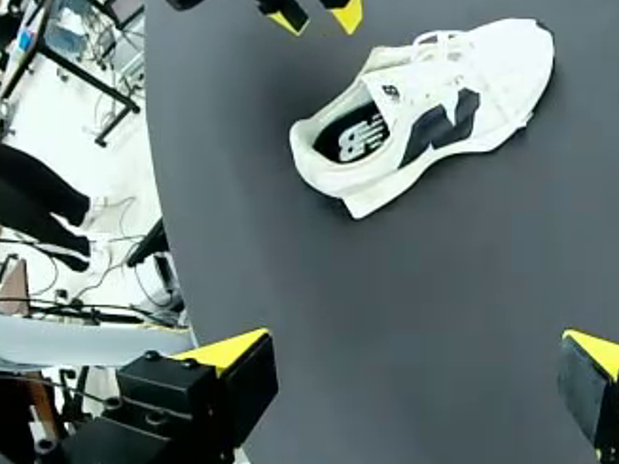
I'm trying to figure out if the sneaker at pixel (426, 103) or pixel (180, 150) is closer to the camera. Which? Looks like the sneaker at pixel (426, 103).
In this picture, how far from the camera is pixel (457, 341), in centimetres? 35.0 centimetres.
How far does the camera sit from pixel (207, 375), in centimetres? Roughly 8.4 centimetres from the viewpoint.
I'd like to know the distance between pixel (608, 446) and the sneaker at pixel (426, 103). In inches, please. About 11.9 inches, straight-line.
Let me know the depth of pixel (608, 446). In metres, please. Approximately 0.062 metres.
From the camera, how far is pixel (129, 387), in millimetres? Close to 79 millimetres.
